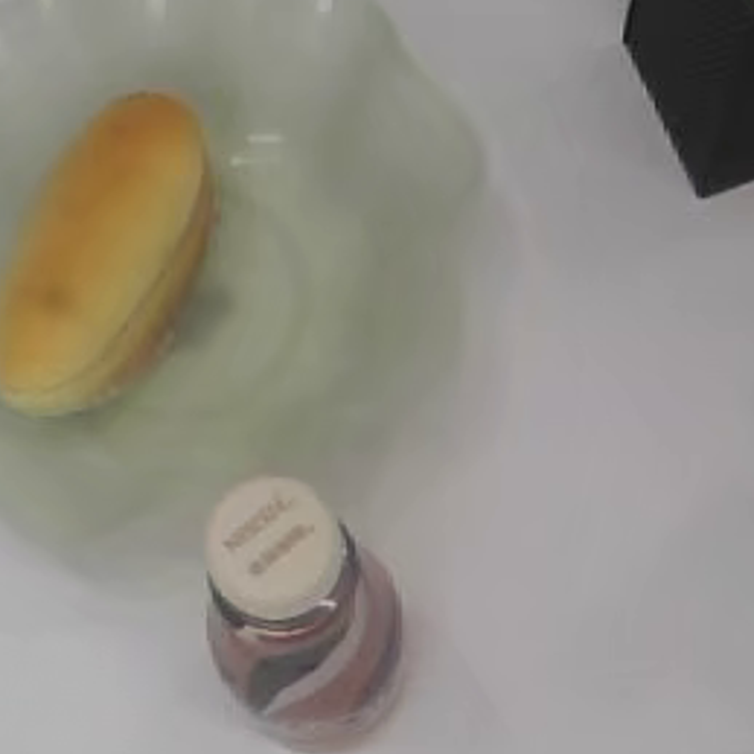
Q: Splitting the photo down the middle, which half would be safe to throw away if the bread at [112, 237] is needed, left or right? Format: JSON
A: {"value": "right"}
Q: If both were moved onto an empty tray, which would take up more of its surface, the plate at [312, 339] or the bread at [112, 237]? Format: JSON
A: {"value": "the plate"}
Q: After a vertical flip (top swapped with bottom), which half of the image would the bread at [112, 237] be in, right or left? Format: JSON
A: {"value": "left"}
